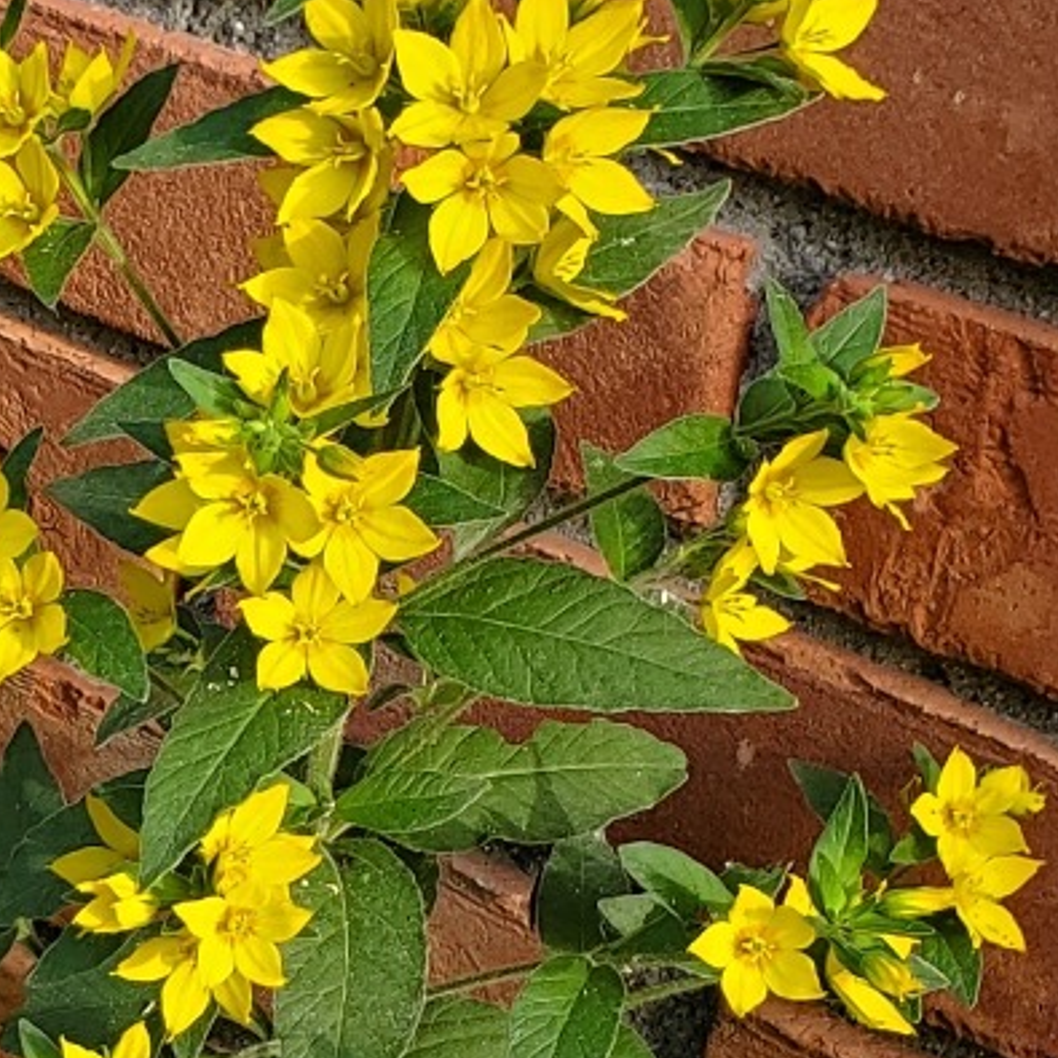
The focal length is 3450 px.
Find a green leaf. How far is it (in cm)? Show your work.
Pixel: (574, 644)
Opposite edges: (403, 603), (788, 695)
Apparent size = sqrt((788 - 403)^2 + (695 - 603)^2) = 396 px
Actual size ≈ 7.1 cm
Distance from the camera = focal length * actual size / apparent size = 3450 * 7.1 / 396 = 61.9 cm
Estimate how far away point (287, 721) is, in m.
0.61
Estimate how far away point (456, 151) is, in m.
0.58
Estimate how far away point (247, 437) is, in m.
0.59
